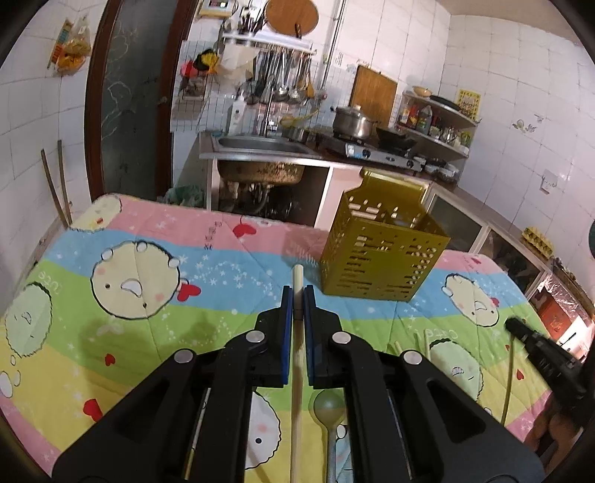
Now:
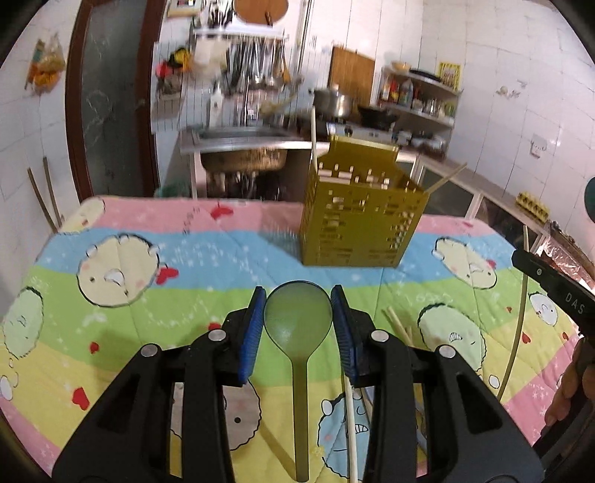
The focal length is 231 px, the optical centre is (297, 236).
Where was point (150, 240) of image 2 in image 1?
[170, 251]
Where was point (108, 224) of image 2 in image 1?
[125, 227]
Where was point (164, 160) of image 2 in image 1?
[180, 161]
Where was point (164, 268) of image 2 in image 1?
[186, 284]
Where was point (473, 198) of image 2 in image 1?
[481, 230]
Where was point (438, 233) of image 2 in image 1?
[449, 269]
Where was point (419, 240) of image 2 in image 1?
[431, 276]
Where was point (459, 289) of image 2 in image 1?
[464, 326]
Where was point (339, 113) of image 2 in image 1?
[359, 134]
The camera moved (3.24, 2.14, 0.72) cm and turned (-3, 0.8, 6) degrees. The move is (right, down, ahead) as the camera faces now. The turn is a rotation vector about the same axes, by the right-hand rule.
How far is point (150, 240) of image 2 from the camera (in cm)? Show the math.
Match in image 1: (170, 251)
Lens distortion: too large to triangulate
Depth: about 30.2 cm
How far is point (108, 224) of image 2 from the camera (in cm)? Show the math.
Match in image 1: (125, 227)
Lens distortion: too large to triangulate
Depth: about 30.9 cm
